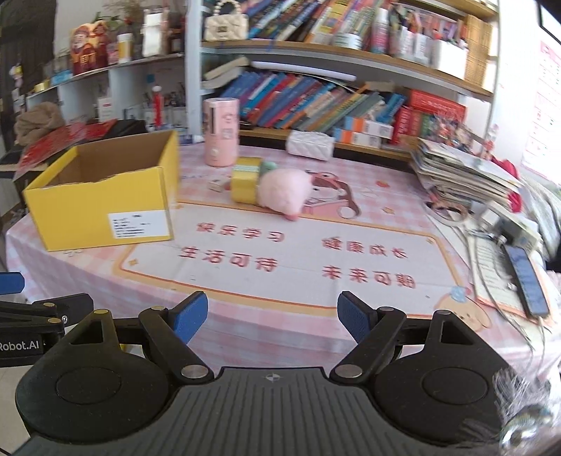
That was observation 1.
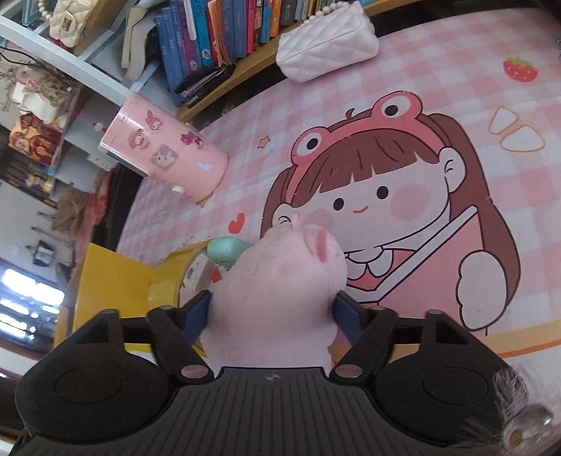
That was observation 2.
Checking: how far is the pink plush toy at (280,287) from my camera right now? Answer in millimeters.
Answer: approx. 115 millimeters
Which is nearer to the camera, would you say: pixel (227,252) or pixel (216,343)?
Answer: pixel (216,343)
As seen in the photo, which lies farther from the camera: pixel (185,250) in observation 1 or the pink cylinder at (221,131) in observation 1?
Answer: the pink cylinder at (221,131) in observation 1
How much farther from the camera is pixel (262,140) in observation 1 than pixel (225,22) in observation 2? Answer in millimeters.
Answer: 437 millimeters
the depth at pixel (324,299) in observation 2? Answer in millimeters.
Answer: approx. 119 millimeters
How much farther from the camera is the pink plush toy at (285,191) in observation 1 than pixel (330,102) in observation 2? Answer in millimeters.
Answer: 145 millimeters
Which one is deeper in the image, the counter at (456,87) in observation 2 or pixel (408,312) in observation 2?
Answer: the counter at (456,87) in observation 2
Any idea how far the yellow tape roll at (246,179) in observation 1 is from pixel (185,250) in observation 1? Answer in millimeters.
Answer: approx. 151 millimeters
